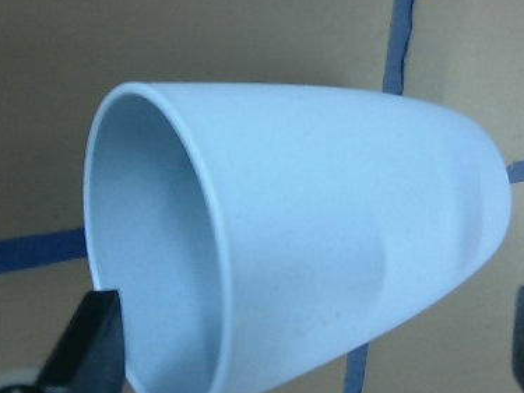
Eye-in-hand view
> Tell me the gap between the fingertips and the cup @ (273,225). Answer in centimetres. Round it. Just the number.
4
